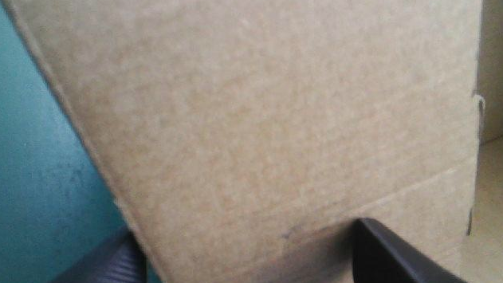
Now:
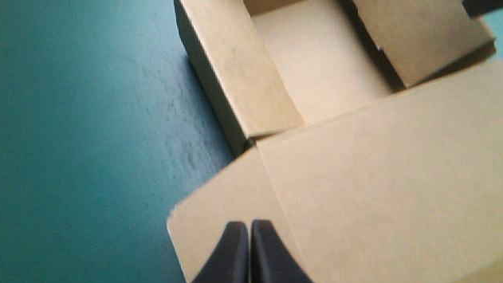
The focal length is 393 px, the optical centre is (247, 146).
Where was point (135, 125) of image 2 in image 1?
[18, 192]
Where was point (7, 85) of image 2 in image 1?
out of view
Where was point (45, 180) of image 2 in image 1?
out of view
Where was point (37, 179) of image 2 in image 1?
out of view
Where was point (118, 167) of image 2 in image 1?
out of view
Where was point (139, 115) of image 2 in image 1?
[28, 178]
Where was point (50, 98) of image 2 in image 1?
out of view
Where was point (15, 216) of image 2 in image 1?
out of view
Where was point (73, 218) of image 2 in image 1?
out of view
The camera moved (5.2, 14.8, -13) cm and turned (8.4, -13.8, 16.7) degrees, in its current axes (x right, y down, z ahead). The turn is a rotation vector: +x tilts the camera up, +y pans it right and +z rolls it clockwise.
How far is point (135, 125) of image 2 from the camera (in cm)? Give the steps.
Same point in image 1: (18, 192)
Lens distortion: small
Without the rotation = (18, 192) rotated by (-8.4, 13.8, -16.7) degrees = (153, 292)
Disparity in y = 292 - 125 = 167 px
Pixels from centre = 292 - 146 = 146 px
Depth = (focal length * move down - pixels from centre * move ahead) / disparity = (393 * 14.8 - 146 * (-13)) / 167 = (5816.4 - (-1898)) / 167 = 7714.4 / 167 = 46.2 cm
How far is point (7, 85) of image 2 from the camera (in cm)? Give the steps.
Same point in image 1: out of view, so can't triangulate
Estimated depth ~ 47.5 cm
